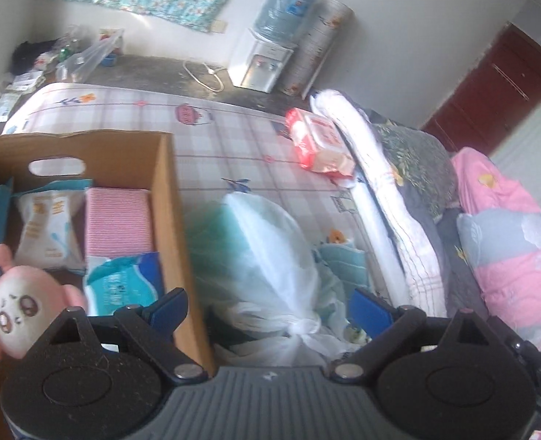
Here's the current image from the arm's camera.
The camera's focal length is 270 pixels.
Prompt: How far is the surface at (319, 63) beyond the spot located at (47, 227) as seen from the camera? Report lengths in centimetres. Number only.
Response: 146.9

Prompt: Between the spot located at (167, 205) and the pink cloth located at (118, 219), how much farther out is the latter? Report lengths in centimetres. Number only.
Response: 4.8

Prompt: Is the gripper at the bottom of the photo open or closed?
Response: The gripper is open.

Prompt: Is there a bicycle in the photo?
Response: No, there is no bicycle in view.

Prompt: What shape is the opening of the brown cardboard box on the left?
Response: Rectangular

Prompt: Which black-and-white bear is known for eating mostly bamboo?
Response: The giant panda

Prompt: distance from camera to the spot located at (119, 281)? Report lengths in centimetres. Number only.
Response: 24.0

